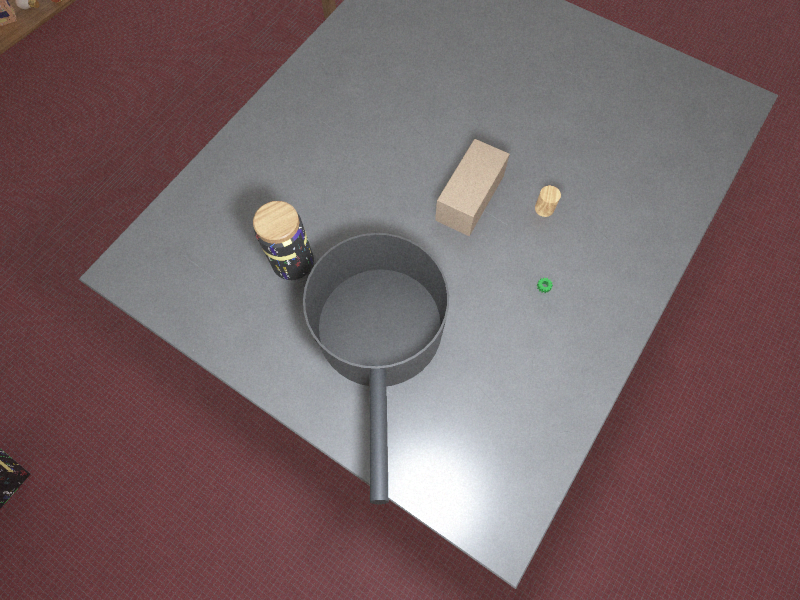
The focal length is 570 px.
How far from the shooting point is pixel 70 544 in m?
1.468

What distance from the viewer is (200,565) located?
1.446 metres

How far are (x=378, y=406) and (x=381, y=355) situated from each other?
15.8cm

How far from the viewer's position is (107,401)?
63.22 inches

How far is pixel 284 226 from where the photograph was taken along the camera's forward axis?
801 millimetres

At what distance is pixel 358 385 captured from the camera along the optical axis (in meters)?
0.856

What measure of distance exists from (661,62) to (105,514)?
166.2 centimetres

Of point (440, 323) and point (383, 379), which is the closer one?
point (383, 379)

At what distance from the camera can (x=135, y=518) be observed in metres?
1.490

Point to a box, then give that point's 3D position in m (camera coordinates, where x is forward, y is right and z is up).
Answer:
(471, 187), at (0.908, 0.113, 0.178)

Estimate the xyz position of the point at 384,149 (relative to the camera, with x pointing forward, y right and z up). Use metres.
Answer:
(1.015, -0.027, 0.266)

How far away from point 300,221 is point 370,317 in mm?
183

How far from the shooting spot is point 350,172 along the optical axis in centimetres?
99.7

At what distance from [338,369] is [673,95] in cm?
78.8

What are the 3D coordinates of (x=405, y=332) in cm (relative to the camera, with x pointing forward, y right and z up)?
(88.2, 0.8, -5.0)

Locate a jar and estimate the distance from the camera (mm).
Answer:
(283, 240), 802 mm

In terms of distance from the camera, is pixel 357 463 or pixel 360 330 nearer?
pixel 357 463

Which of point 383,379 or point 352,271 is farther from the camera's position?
point 352,271

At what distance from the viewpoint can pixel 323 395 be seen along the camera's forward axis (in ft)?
2.792
